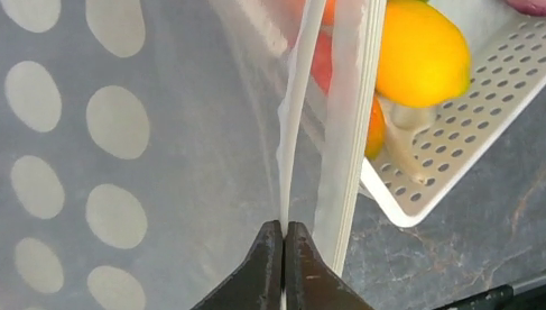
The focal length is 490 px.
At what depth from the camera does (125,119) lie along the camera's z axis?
304 mm

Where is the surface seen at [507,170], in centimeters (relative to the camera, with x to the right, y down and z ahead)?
(22.5, 1.5, 45.5)

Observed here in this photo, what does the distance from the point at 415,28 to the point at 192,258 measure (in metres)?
0.213

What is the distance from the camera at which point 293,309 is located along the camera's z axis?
83 millimetres

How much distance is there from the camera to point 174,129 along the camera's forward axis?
1.032ft

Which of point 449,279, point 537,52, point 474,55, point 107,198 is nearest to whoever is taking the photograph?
point 107,198

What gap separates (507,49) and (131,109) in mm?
294

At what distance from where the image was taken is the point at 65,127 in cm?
29.5

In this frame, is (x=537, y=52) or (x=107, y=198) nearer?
(x=107, y=198)

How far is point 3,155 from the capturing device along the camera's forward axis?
284 mm

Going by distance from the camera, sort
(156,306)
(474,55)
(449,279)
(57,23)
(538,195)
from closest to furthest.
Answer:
(57,23) < (156,306) < (474,55) < (449,279) < (538,195)

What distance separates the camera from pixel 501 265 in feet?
1.551

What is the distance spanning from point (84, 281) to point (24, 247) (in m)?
0.042

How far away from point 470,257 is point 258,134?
259 mm

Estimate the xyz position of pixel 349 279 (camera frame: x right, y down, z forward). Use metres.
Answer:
(0.063, 0.103, 0.397)

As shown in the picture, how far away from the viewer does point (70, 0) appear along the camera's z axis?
286mm

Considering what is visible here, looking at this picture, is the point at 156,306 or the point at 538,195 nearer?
the point at 156,306

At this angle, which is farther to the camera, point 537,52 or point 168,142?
point 537,52

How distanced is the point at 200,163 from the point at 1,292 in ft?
0.464

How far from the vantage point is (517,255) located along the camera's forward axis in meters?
0.480

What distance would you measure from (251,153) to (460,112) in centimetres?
15.9

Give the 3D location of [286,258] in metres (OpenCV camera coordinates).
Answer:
(0.003, 0.024, 0.112)

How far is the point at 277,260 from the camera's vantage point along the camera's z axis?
11.1cm
